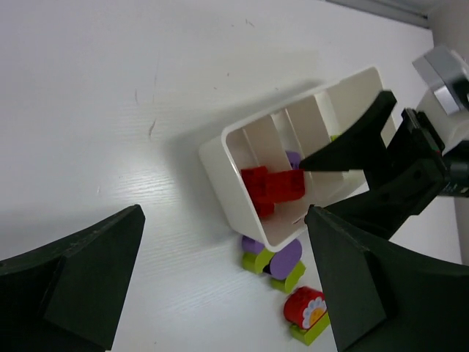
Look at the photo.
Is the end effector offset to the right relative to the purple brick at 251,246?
No
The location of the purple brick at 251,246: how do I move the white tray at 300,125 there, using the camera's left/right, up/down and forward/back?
Left 7.7 cm, then down 16.7 cm, then back 6.0 cm
